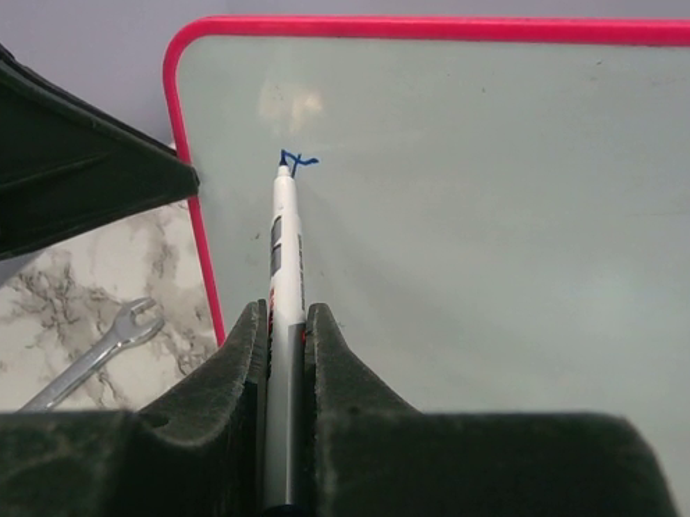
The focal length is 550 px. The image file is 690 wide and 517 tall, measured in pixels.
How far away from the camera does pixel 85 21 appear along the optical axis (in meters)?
0.537

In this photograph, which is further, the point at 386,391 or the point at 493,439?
the point at 386,391

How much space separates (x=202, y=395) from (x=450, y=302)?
0.139 meters

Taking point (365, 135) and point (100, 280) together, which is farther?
point (100, 280)

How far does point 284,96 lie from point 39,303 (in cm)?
43.4

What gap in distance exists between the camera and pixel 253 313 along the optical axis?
0.140 metres

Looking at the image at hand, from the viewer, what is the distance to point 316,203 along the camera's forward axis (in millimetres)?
208

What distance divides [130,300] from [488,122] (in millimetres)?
415

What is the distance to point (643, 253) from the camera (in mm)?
174

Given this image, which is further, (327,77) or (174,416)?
(327,77)

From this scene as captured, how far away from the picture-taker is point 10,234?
185 mm

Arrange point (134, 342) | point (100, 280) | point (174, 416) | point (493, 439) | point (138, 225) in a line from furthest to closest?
point (138, 225), point (100, 280), point (134, 342), point (174, 416), point (493, 439)

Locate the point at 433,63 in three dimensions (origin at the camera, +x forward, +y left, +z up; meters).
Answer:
(0.164, -0.027, 0.059)

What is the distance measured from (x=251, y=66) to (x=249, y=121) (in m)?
0.021

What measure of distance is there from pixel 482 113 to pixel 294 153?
0.226 feet

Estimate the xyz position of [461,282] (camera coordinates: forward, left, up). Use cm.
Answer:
(20.5, -4.3, -0.9)

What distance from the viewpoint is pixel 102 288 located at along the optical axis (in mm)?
509

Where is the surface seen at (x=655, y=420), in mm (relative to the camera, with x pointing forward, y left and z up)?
(205, -114, -59)

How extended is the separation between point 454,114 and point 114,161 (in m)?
0.122

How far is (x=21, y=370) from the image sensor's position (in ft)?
1.522

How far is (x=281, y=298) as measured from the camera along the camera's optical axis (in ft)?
0.475

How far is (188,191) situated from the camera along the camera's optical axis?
215mm

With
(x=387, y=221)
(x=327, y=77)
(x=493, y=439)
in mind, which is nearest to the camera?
(x=493, y=439)
